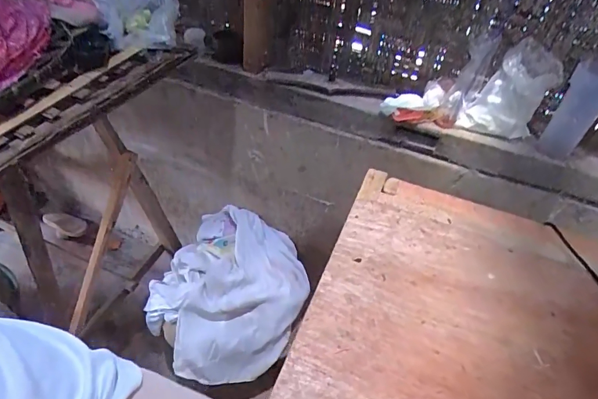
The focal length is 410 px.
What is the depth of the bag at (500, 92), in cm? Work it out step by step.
Edges: (380, 103), (529, 132)
Actual size ≈ 30.9 cm
Size in pixels = sqrt((529 - 380)^2 + (132 - 103)^2) = 152 px
Depth = focal length * actual size / size in pixels = 410 * 30.9 / 152 = 83.3 cm
